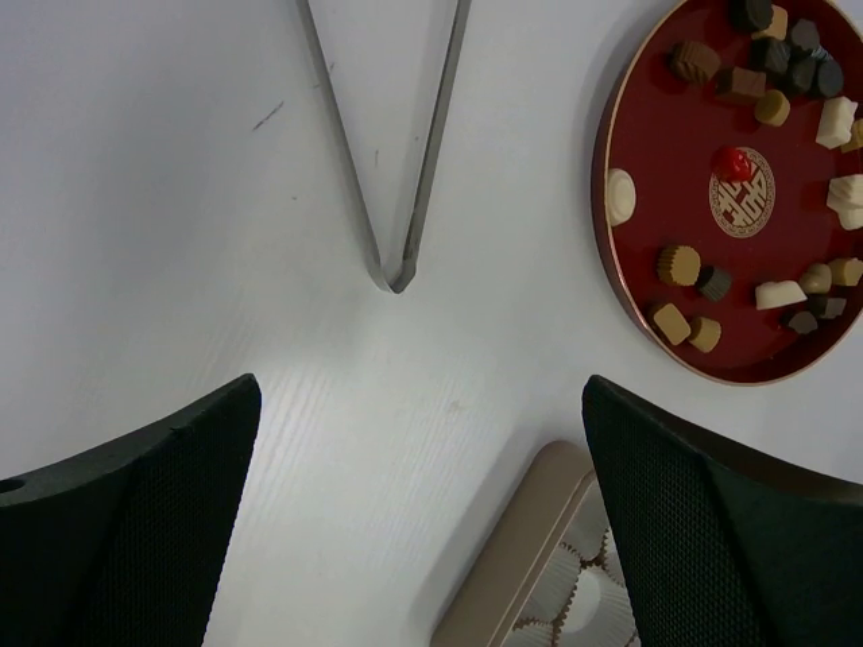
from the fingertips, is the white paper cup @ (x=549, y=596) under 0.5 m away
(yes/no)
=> yes
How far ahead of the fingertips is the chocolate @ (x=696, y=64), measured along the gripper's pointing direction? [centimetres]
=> approximately 29.2 cm
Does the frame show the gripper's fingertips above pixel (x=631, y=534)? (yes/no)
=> yes
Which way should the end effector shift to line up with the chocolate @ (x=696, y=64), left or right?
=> right
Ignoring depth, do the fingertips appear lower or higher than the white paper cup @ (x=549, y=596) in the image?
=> higher
